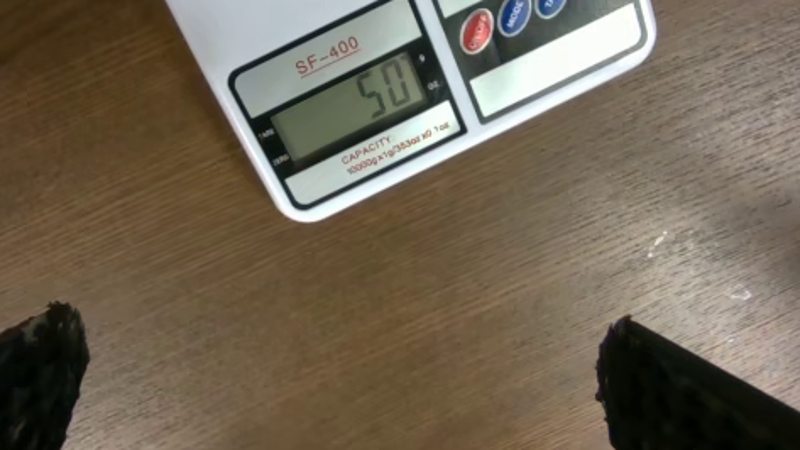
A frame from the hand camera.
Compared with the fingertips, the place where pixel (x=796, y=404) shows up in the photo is lower.
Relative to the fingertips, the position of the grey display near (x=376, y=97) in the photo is higher.
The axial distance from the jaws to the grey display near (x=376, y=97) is 4.3 inches.
